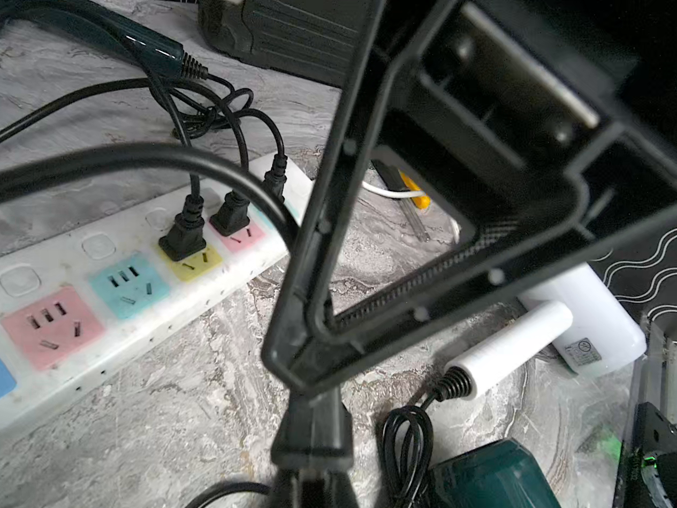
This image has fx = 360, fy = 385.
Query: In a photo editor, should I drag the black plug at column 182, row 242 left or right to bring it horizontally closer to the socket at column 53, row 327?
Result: left
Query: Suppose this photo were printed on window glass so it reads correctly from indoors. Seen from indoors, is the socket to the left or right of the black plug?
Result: left
